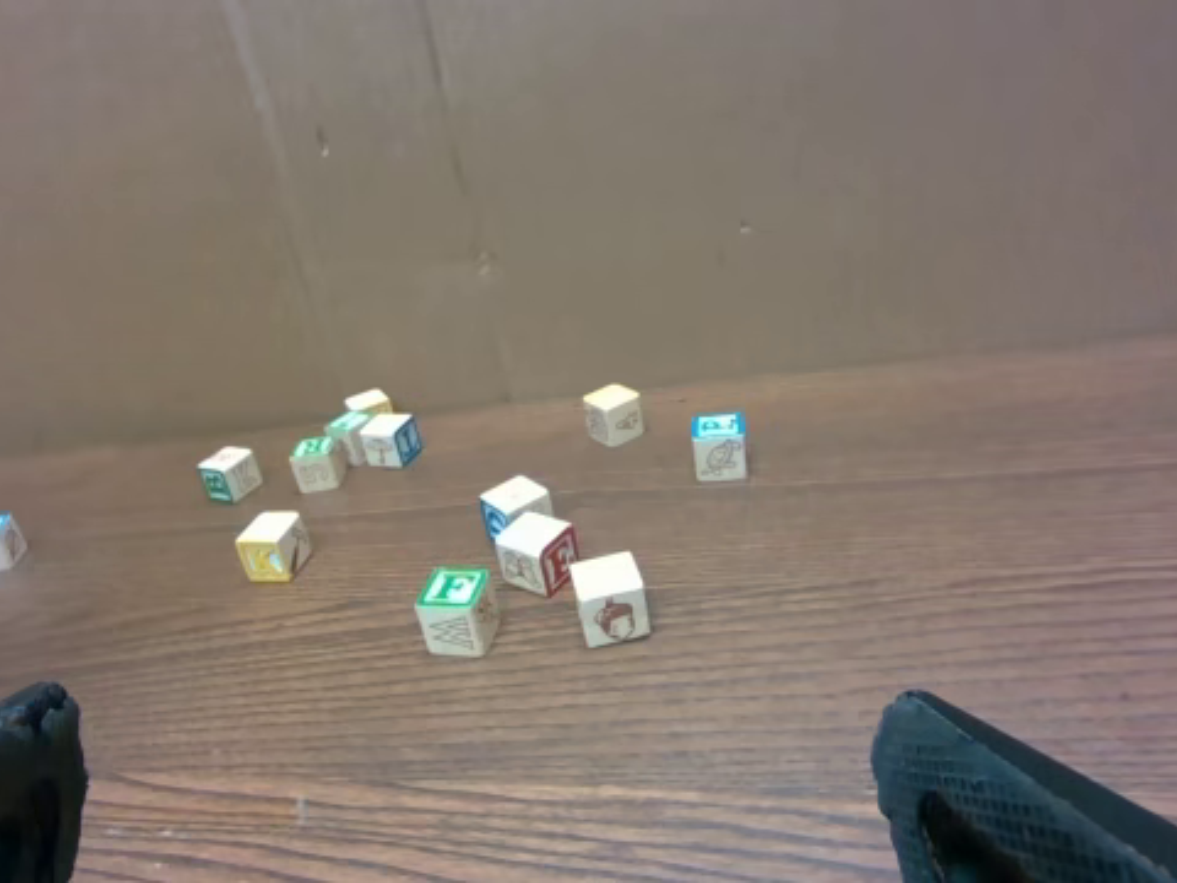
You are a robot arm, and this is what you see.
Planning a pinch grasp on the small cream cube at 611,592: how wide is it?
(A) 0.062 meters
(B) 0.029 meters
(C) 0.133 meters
(B)
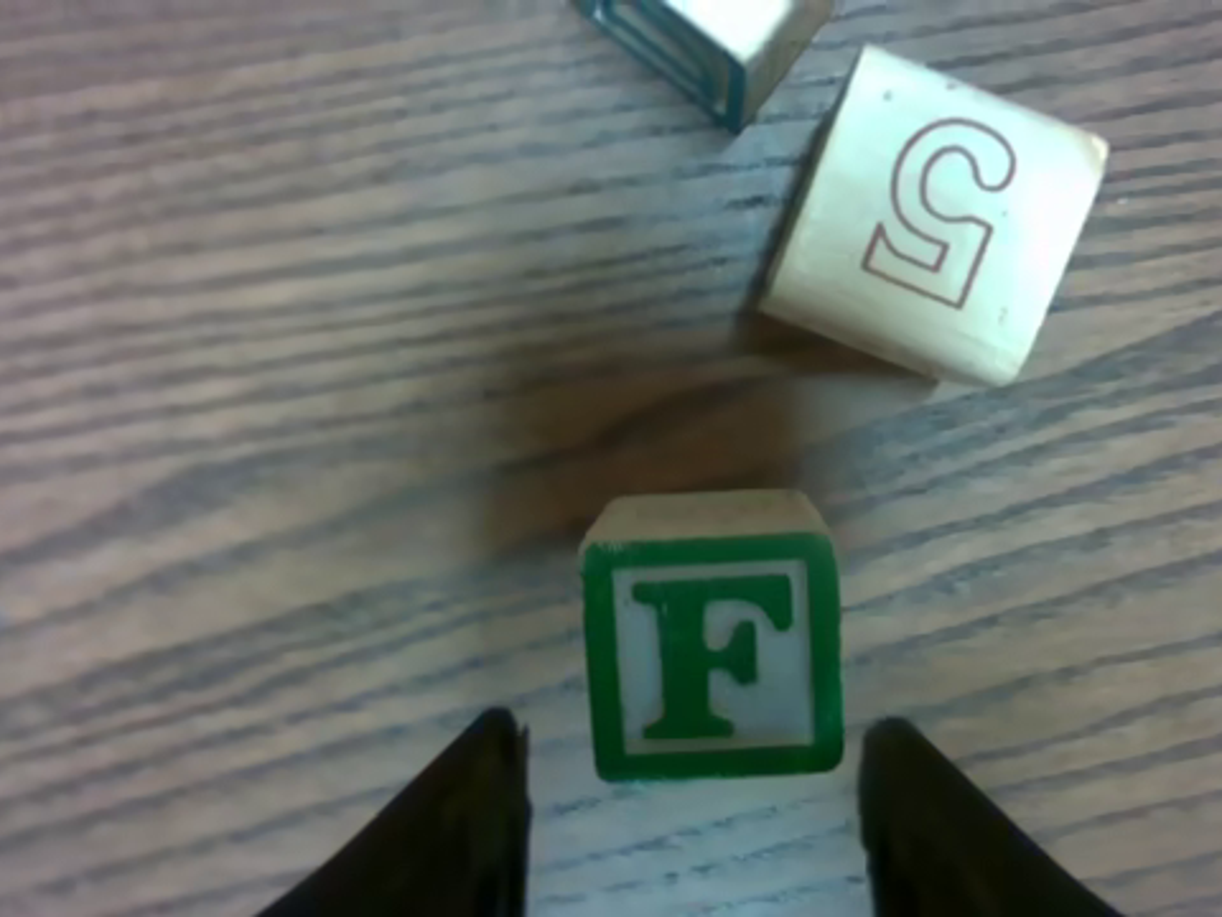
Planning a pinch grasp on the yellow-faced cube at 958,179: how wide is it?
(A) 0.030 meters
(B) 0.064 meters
(A)
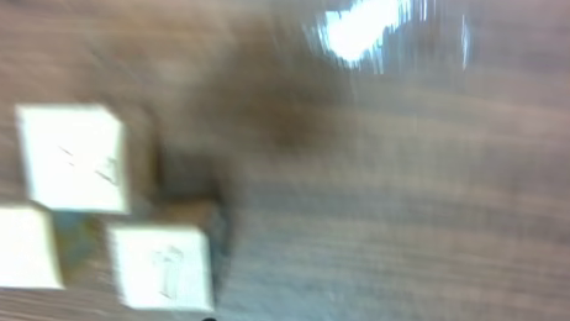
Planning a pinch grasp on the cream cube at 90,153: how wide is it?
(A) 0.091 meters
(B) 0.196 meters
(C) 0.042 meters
(C)
